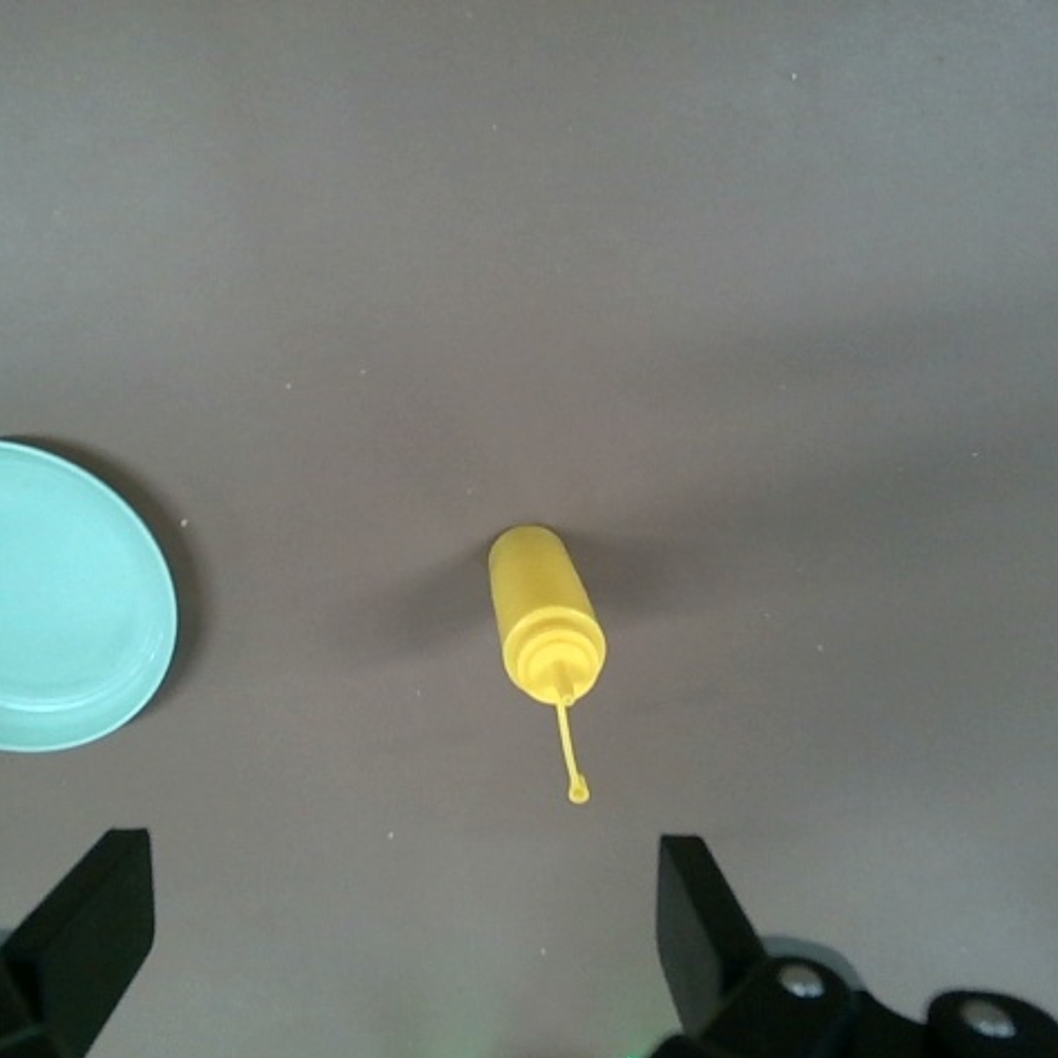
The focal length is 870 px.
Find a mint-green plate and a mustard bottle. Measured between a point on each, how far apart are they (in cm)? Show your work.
Mint-green plate: at (3, 592), depth: about 52.5 cm
Mustard bottle: at (545, 614), depth: about 39.9 cm
Difference in the image plane: about 32.0 cm
Depth difference = 52.5 - 39.9 = 12.6 cm
Distance = sqrt(difference in the image plane^2 + depth difference^2) = sqrt(32.0^2 + 12.6^2) = 34.4 cm
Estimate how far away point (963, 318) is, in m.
0.49
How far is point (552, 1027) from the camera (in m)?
0.66
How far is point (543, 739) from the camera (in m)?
0.57
